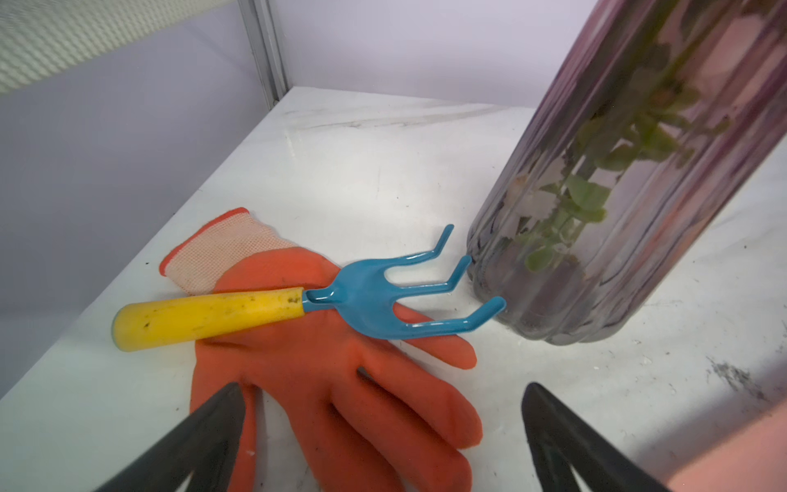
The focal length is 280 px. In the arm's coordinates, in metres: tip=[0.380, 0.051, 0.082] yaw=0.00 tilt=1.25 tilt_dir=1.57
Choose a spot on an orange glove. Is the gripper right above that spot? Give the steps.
Orange glove: at (381, 421)
Spot straight below the gripper: (388, 432)
Error right in the picture ~ -0.004 m
Error up in the picture ~ 0.004 m
Picture right, in the arm's axes = (cos(yaw), sin(yaw)) = (cos(0.00), sin(0.00)) = (1.000, 0.000)
Picture up, in the arm's axes = (-sin(yaw), cos(yaw)) = (0.000, 1.000)
Move = error right * picture right + error up * picture up = -0.004 * (1.000, 0.000) + 0.004 * (0.000, 1.000) = (-0.004, 0.004) m
New position = tip + move = (0.380, 0.051) + (-0.004, 0.004) = (0.376, 0.055) m
Distance to move = sqrt((-0.004)**2 + 0.004**2) = 0.006 m
Lined up (within 0.02 m)? 0.006 < 0.02, so yes
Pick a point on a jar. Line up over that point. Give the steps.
Jar: at (660, 120)
Spot straight below the gripper: (388, 432)
Error right in the picture ~ 0.088 m
Error up in the picture ~ 0.056 m
Picture right, in the arm's axes = (cos(yaw), sin(yaw)) = (cos(0.00), sin(0.00)) = (1.000, 0.000)
Picture up, in the arm's axes = (-sin(yaw), cos(yaw)) = (0.000, 1.000)
Move = error right * picture right + error up * picture up = 0.088 * (1.000, 0.000) + 0.056 * (0.000, 1.000) = (0.088, 0.056) m
New position = tip + move = (0.380, 0.051) + (0.088, 0.056) = (0.468, 0.107) m
Distance to move = sqrt(0.088**2 + 0.056**2) = 0.104 m
Lined up before moving (within 0.02 m)? 0.104 >= 0.02, so no
